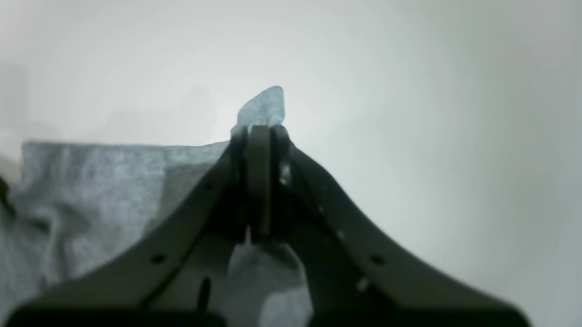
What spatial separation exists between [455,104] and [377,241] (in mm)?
193

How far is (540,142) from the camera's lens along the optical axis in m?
0.228

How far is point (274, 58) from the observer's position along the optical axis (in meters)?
0.188

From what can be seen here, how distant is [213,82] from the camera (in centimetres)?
18.0

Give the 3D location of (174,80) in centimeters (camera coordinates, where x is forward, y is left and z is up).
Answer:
(17.5, 7.5, 5.4)

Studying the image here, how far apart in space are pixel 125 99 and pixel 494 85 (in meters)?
0.269

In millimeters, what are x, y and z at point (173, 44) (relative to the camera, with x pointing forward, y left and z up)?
(175, 76, 77)

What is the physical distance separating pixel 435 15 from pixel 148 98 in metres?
0.215

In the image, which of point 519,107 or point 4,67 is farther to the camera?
point 519,107

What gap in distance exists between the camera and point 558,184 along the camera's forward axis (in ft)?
0.757

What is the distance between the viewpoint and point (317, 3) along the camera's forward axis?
0.194 metres

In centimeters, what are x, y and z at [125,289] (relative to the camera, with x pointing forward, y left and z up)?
(4.9, 3.0, -2.3)

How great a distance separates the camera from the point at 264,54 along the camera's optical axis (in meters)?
0.187

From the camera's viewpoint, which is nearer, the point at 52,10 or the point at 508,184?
the point at 52,10

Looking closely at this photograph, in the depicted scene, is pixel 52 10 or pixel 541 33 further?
pixel 541 33

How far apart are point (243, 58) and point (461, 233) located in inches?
8.11

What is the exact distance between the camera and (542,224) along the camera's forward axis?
0.229 m

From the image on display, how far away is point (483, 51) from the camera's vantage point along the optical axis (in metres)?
0.219

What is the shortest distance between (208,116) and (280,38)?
0.073 metres

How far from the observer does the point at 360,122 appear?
0.200 metres

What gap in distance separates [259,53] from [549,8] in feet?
0.814
